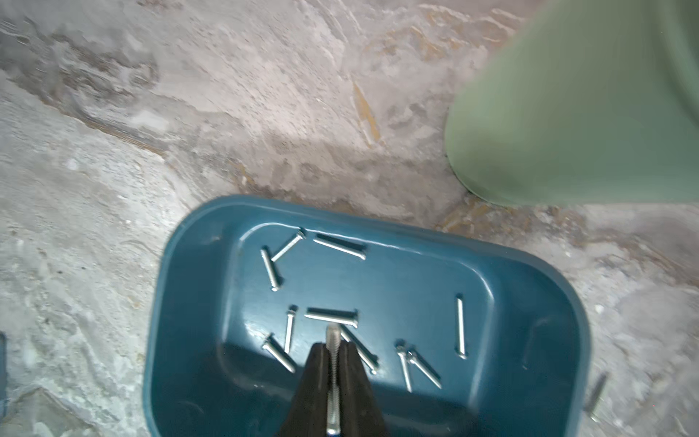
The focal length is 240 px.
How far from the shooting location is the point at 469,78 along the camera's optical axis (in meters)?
0.196

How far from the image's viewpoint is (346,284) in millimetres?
203

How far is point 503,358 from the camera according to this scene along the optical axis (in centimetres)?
18.5

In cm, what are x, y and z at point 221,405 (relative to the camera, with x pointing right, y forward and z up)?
(-8.5, 18.3, -13.3)

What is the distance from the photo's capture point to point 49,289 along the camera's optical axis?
0.226 metres

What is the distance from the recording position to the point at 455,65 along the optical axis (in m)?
0.196

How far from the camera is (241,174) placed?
212 millimetres

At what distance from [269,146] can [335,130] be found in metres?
0.057

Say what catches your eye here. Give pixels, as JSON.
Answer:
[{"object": "held screw", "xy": [334, 406]}]

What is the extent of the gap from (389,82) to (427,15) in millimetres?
58

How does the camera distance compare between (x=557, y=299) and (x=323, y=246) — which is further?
(x=323, y=246)

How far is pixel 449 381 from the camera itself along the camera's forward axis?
199mm

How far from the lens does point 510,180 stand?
5.79 inches

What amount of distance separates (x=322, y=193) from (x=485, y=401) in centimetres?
20.2

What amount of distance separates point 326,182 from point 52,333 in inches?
11.20

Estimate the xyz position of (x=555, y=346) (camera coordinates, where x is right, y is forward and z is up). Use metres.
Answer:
(0.134, 0.149, -0.075)

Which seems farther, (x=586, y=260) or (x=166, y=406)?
(x=586, y=260)

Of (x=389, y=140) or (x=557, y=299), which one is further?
(x=389, y=140)
